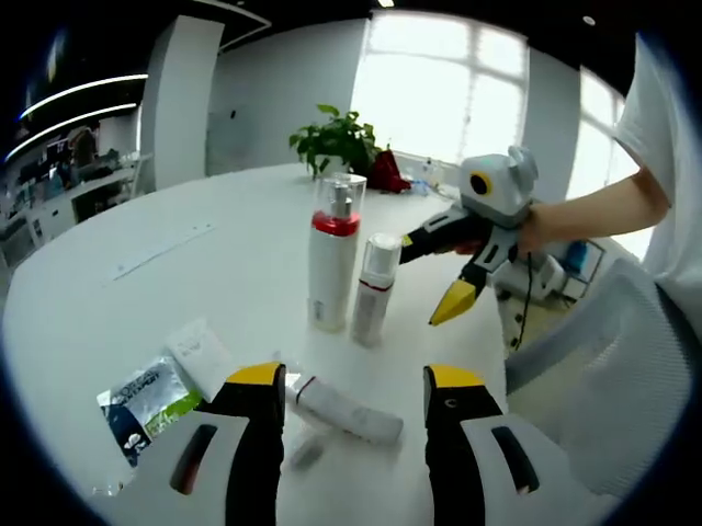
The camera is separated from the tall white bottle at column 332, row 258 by 20.6 centimetres.
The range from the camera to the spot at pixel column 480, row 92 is 160.7 centimetres.
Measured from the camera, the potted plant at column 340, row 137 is 80.6 centimetres away.
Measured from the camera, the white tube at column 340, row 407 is 15.1 centimetres away.
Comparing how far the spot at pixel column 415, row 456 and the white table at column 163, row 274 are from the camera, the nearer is the spot at pixel column 415, row 456.
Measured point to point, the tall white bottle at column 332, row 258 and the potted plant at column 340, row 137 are 76.5 centimetres apart.
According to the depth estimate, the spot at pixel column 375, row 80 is 192.5 centimetres from the camera.
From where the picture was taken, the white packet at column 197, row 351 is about 17.8 centimetres away.
